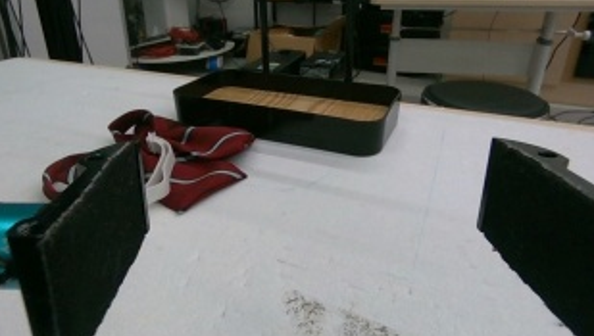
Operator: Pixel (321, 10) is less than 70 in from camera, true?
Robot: no
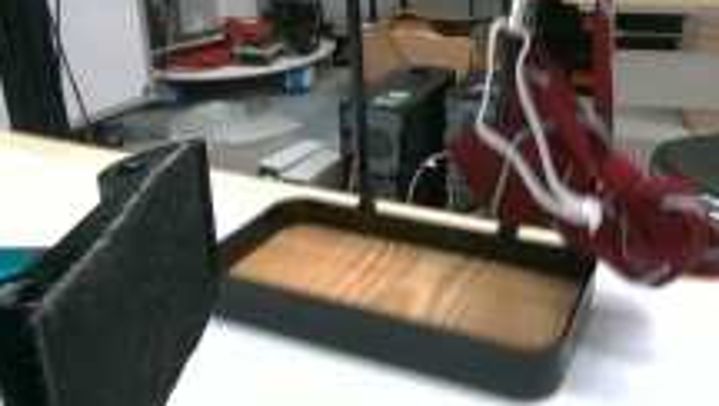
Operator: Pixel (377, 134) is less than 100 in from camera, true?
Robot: yes
